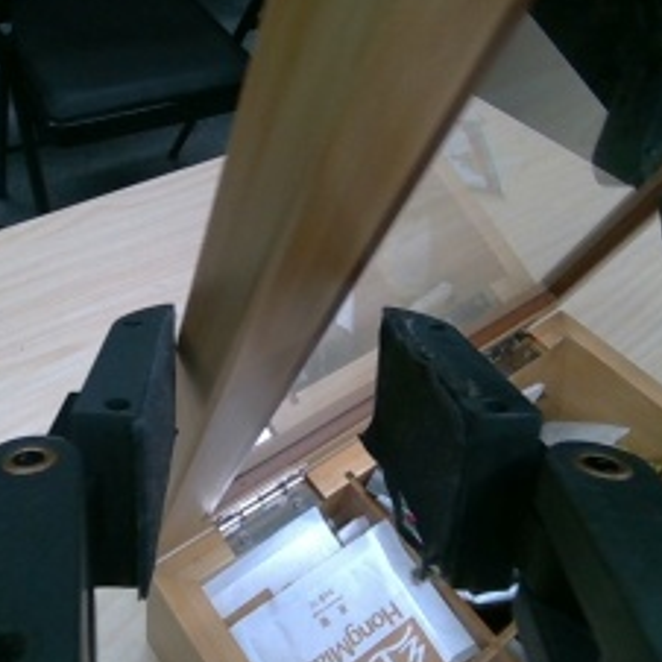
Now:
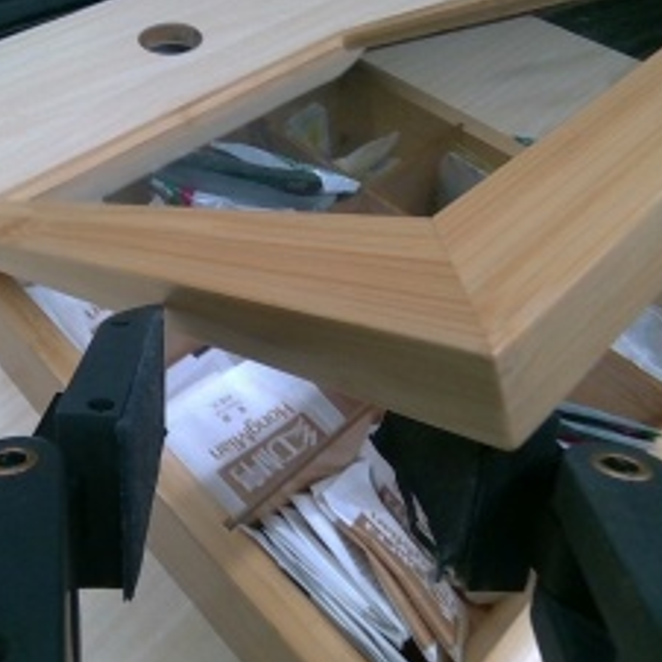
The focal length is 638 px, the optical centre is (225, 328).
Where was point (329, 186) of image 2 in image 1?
hidden
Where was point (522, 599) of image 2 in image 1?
out of view
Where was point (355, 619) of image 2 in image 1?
out of view
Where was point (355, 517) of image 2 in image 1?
out of view
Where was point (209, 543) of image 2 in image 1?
out of view
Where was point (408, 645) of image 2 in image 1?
out of view
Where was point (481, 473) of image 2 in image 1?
on the gripper
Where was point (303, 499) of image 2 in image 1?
out of view
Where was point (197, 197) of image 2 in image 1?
hidden
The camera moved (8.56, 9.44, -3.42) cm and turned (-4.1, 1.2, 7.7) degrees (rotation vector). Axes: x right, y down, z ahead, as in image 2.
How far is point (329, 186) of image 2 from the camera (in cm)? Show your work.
Same point in image 1: hidden, so can't triangulate
Depth by eye ≈ 25.9 cm
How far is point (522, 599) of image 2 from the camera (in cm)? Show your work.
Same point in image 1: out of view, so can't triangulate
Depth by eye ≈ 17.2 cm
